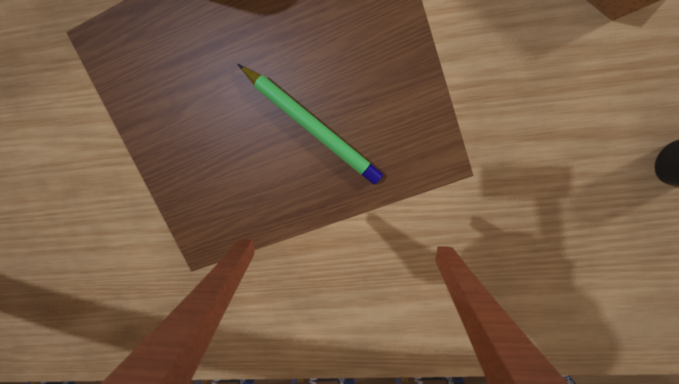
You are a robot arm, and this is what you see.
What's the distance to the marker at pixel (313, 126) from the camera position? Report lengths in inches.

approx. 8.3 in

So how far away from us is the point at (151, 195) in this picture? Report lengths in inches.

approx. 9.8 in

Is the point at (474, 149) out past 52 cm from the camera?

no

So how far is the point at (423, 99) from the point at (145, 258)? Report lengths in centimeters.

approx. 28.5 cm

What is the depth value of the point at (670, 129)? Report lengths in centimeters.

approx. 20.3 cm

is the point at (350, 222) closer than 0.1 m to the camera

no

